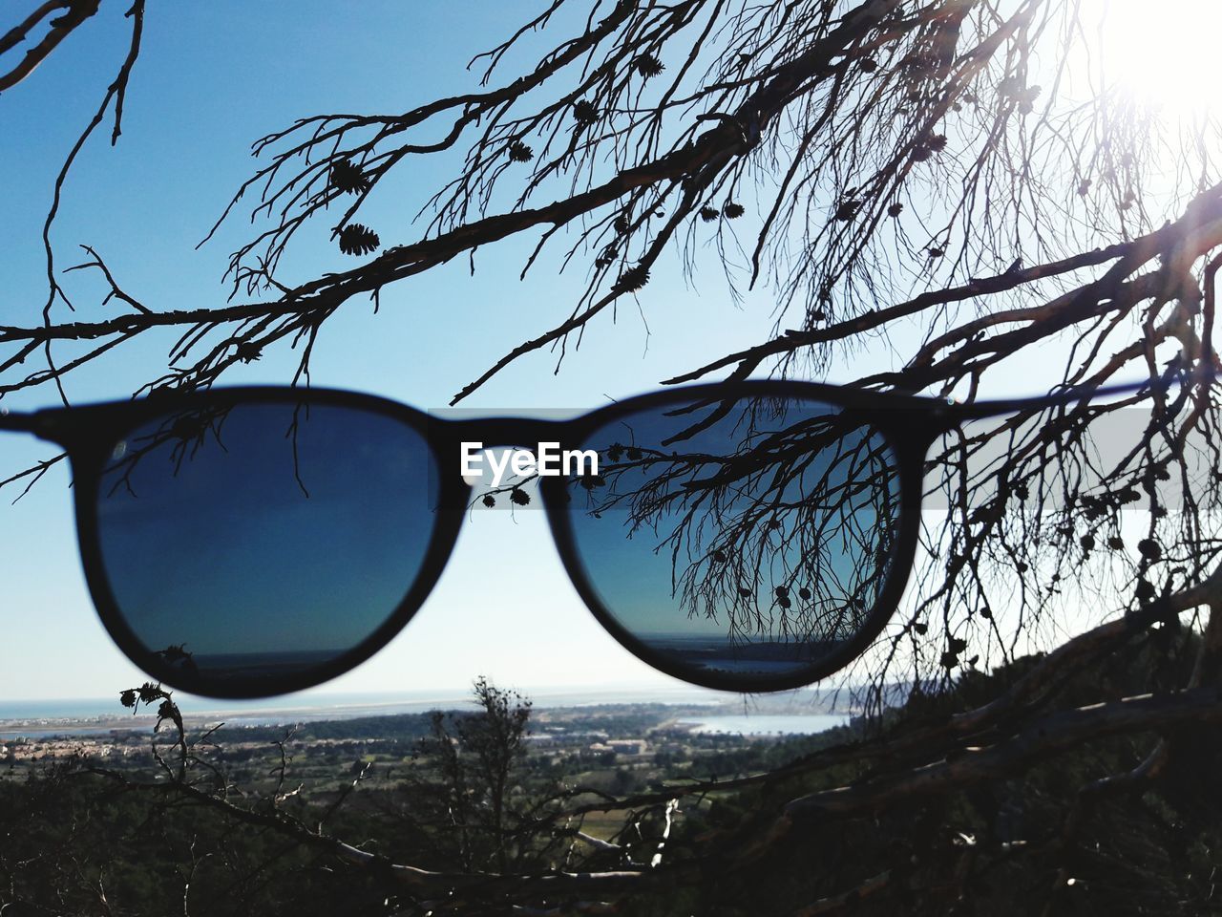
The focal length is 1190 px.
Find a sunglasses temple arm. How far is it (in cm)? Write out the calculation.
Pixel: (1076, 395)
Endpoints: (954, 415), (1214, 375)
Size in the image = √((1214 − 954)² + (415 − 375)²) = 263 px
Actual size ≈ 3.7 cm
Distance = focal length × actual size / size in the image = 1190 × 3.7 / 263 = 16.7 cm
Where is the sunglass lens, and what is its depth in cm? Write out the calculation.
Pixel: (263, 538)
Endpoints: (107, 587), (434, 477)
Size in the image = √((434 − 107)² + (587 − 477)²) = 345 px
Actual size ≈ 6.3 cm
Distance = focal length × actual size / size in the image = 1190 × 6.3 / 345 = 21.7 cm
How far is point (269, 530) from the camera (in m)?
0.22
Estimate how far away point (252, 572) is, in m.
0.22
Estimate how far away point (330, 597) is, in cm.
22.0
